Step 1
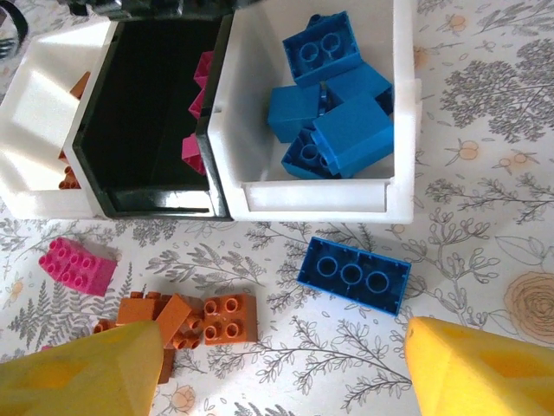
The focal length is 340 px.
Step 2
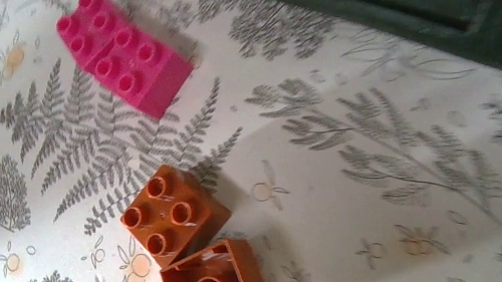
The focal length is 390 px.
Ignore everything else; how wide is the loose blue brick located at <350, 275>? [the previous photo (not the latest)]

3.1 centimeters

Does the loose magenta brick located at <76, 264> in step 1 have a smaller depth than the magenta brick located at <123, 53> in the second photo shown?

No

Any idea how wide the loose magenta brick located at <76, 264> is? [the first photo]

3.4 centimeters

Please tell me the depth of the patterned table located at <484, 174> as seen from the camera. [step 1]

22.1 centimeters

